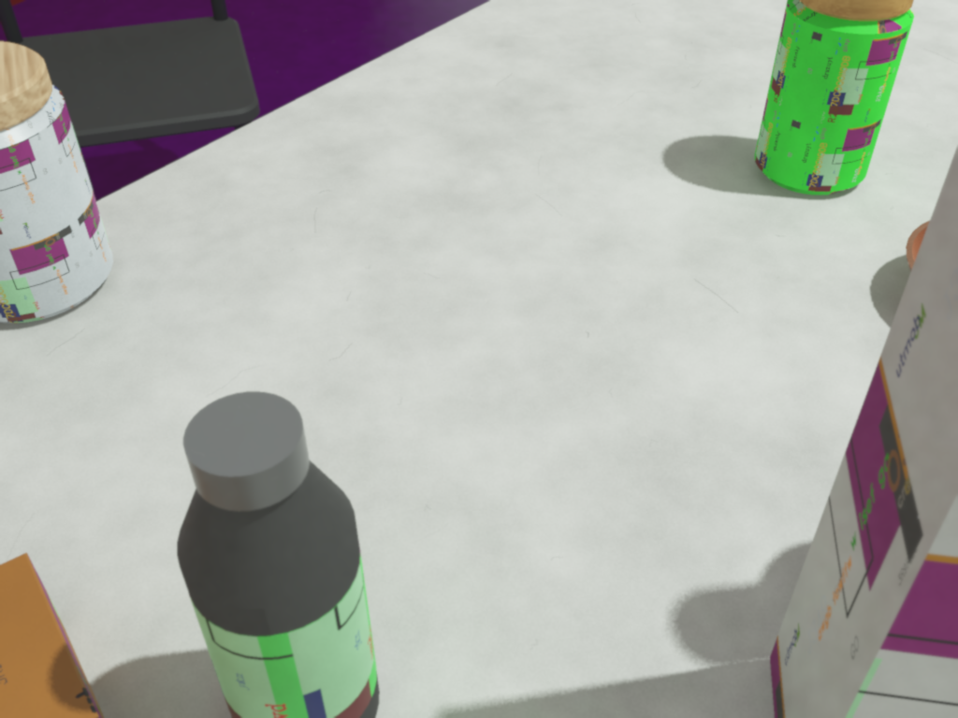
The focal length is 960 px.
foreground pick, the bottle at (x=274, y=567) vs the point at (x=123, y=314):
the bottle at (x=274, y=567)
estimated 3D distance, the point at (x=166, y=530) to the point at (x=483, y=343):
17.2 cm
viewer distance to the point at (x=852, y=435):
26.6 cm
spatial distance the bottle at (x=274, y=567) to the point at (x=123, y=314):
28.4 cm
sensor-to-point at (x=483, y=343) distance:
47.3 cm
